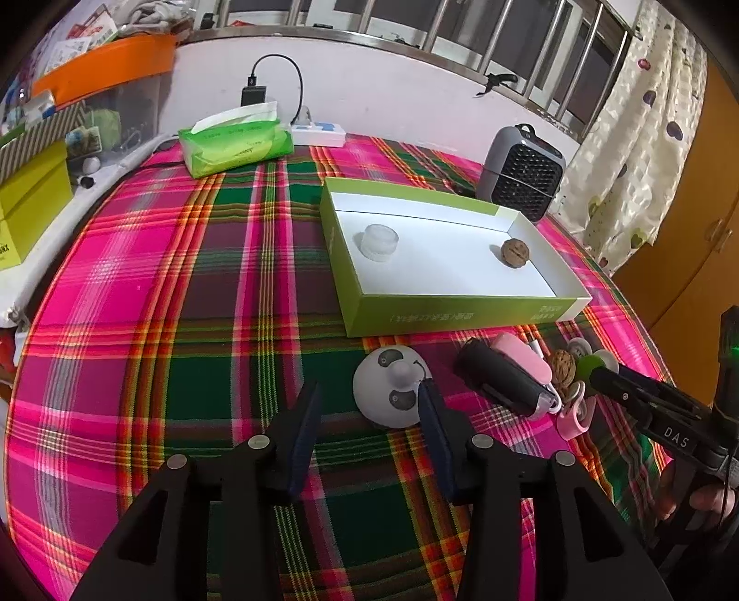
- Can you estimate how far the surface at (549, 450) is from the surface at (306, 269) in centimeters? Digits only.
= 20.9
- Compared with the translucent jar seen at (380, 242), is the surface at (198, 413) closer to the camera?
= yes
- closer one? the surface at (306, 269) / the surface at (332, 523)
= surface at (332, 523)
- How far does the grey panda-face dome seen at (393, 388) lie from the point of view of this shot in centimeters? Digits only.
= 13.2
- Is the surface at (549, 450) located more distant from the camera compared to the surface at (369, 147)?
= no
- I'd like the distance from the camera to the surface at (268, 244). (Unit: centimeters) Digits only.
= 20.6
